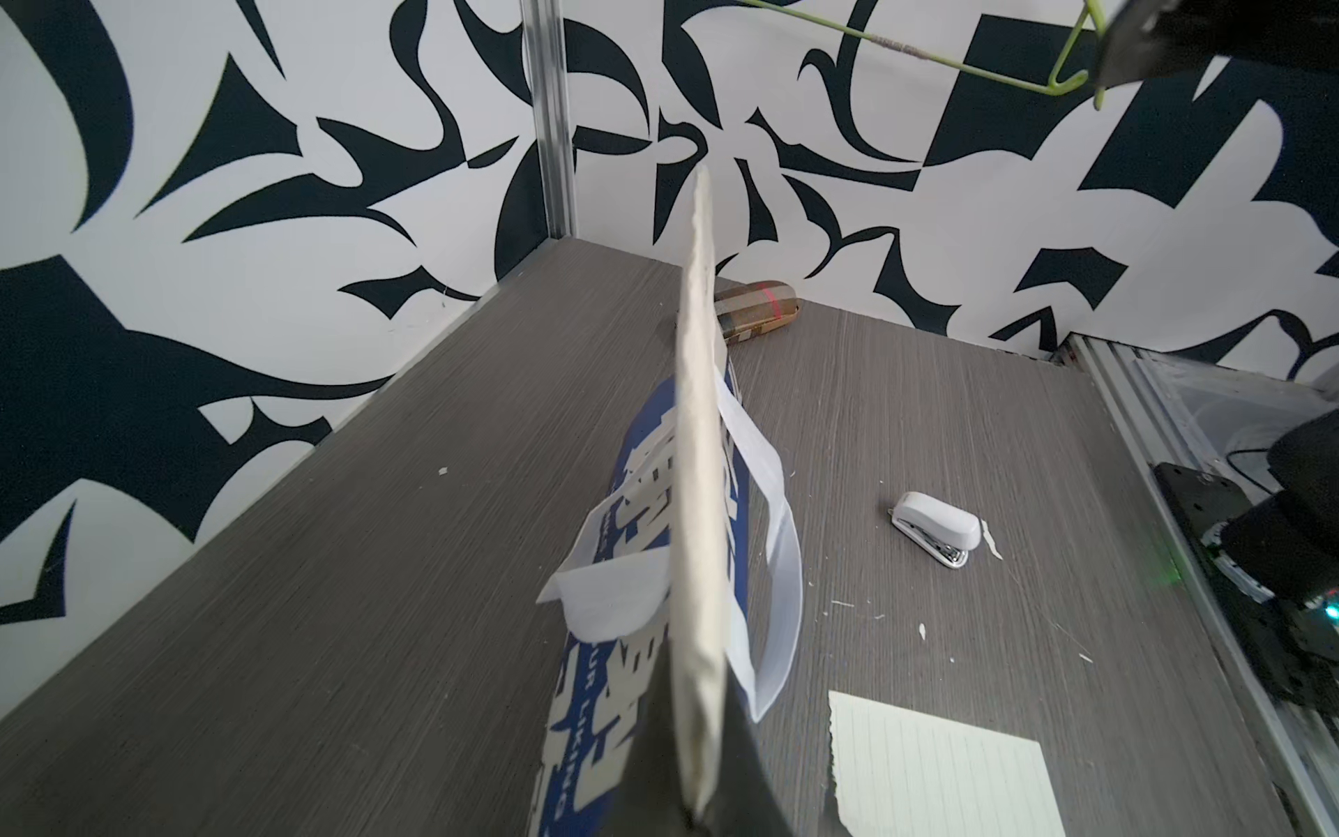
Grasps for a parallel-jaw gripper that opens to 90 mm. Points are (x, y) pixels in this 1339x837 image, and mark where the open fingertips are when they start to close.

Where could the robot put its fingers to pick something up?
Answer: [[875, 505], [985, 566]]

